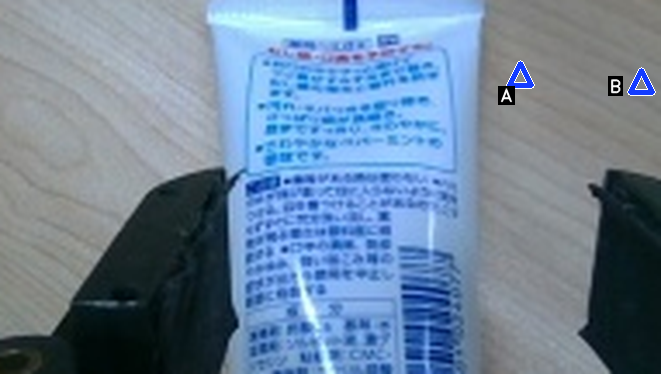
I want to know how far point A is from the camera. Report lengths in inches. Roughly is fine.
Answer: 7
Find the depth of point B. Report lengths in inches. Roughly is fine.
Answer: 7
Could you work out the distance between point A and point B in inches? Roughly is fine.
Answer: 1
